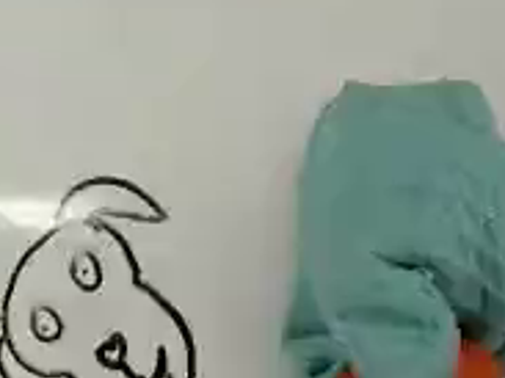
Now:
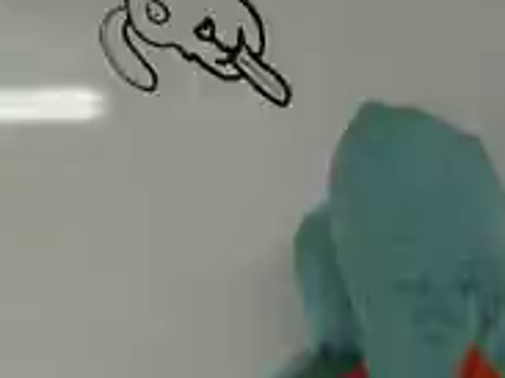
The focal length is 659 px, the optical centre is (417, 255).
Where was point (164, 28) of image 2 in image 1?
[53, 349]
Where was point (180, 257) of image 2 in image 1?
out of view
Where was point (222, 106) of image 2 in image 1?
out of view
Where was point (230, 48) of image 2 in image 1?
out of view
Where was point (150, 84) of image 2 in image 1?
out of view
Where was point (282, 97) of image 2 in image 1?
out of view
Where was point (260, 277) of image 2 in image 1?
out of view
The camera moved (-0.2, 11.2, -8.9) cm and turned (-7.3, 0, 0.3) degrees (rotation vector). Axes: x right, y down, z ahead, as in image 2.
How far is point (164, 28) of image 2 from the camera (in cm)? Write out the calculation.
Match in image 1: (53, 349)
Lens distortion: small
With the camera's turn undone = (53, 349) rotated by (7.3, 0, -0.3) degrees = (57, 266)
Parallax in y = 266 - 28 = 238 px
Pixels from centre = 266 - 255 = 11 px
Depth = (focal length * move down - pixels from centre * move ahead) / parallax = (659 * 11.2 - 11 * (-8.9)) / 238 = (7380.8 - (-97.9)) / 238 = 7478.7 / 238 = 31.4 cm
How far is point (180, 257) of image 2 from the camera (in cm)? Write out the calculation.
Match in image 1: out of view, so can't triangulate
Estimated depth: about 29.8 cm
